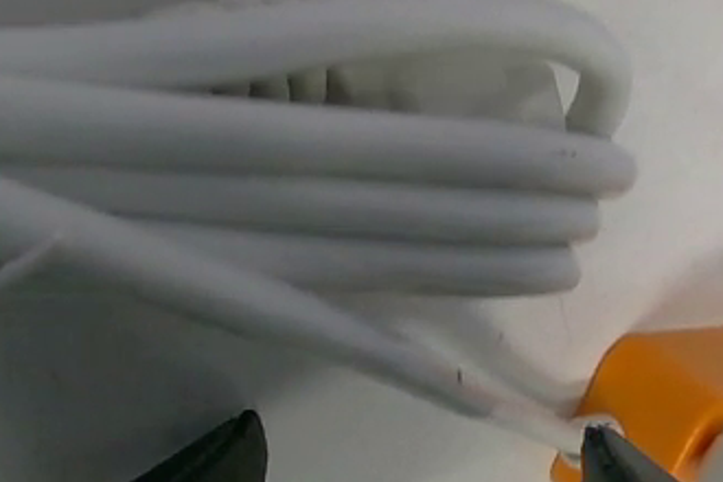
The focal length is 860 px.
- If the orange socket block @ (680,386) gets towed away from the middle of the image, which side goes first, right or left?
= right
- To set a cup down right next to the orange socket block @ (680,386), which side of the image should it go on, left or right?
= right
